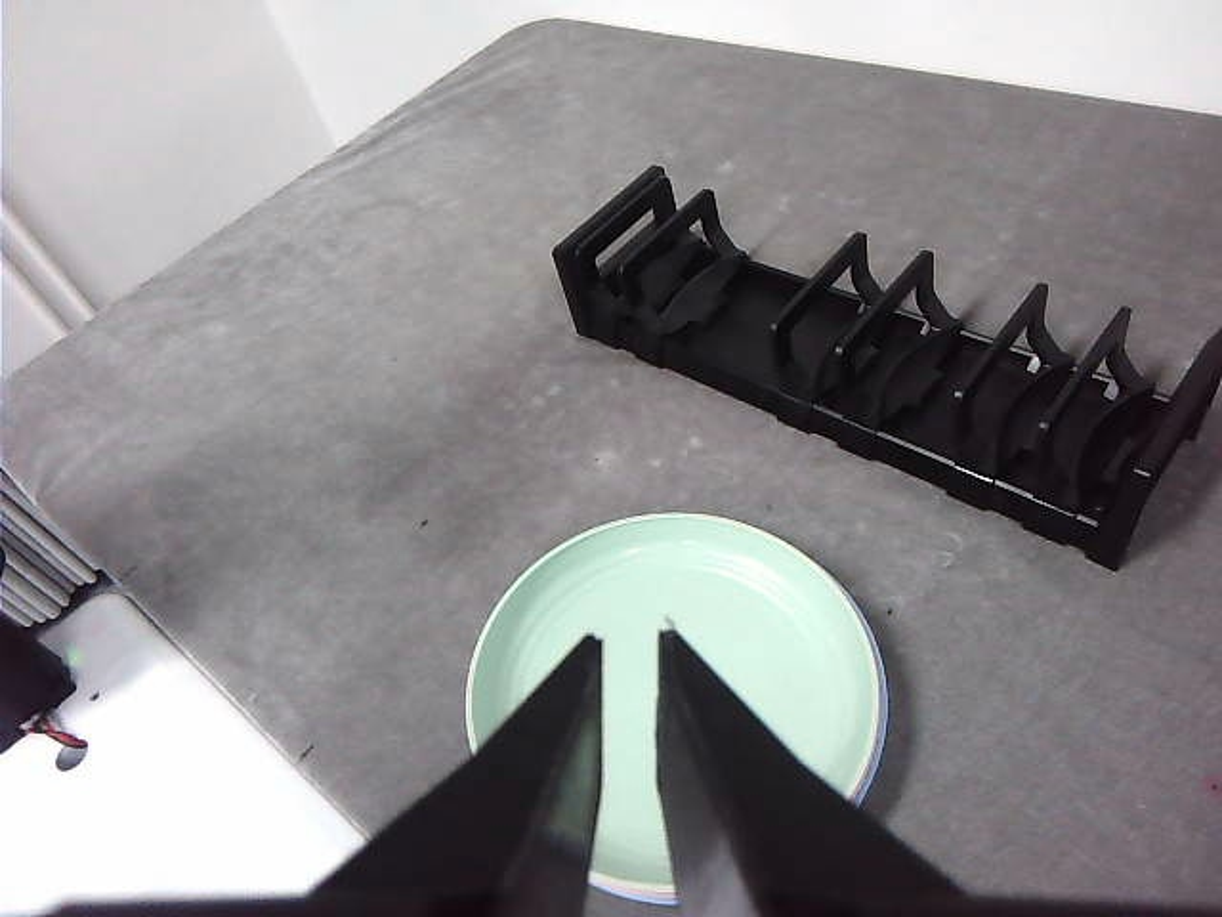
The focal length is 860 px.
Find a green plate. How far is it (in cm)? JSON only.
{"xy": [766, 616], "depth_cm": 46.8}
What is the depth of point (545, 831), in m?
0.079
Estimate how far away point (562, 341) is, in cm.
66.6
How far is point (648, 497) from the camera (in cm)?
55.0
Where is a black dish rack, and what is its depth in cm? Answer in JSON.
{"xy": [842, 377], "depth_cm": 51.1}
